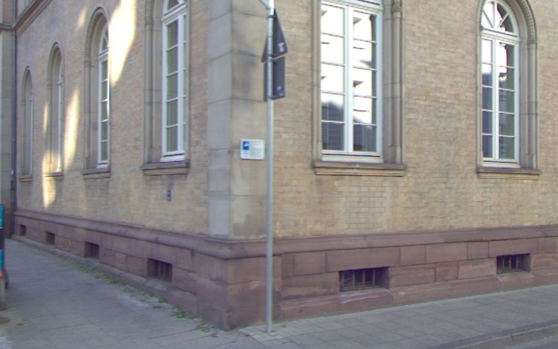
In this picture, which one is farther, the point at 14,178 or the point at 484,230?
the point at 14,178

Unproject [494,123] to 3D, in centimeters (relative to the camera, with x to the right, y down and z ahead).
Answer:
(385, -87, 1060)

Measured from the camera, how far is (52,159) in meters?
13.5

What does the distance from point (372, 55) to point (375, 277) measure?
9.46ft

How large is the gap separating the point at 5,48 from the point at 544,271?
48.5 feet

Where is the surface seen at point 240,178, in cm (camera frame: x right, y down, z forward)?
(-43, 4, 643)

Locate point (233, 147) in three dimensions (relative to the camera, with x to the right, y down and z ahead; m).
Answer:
(-0.50, -0.28, 6.34)

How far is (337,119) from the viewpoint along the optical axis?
765 cm

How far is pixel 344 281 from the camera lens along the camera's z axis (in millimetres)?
7486

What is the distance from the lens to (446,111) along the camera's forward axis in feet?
27.7

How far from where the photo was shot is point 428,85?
823 centimetres

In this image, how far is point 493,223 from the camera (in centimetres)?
904

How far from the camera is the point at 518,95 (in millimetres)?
9683

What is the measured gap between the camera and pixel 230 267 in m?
6.27

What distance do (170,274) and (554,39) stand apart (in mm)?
7410

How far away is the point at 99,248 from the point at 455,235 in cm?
571

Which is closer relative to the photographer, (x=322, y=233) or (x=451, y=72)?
(x=322, y=233)

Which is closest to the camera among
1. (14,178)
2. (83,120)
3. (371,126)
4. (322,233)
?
(322,233)

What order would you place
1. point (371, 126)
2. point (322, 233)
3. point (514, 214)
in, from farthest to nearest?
point (514, 214)
point (371, 126)
point (322, 233)

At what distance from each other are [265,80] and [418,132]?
279 cm

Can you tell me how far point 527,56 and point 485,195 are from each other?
2.42 m

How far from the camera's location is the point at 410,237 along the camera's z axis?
793 centimetres

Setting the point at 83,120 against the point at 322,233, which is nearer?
the point at 322,233
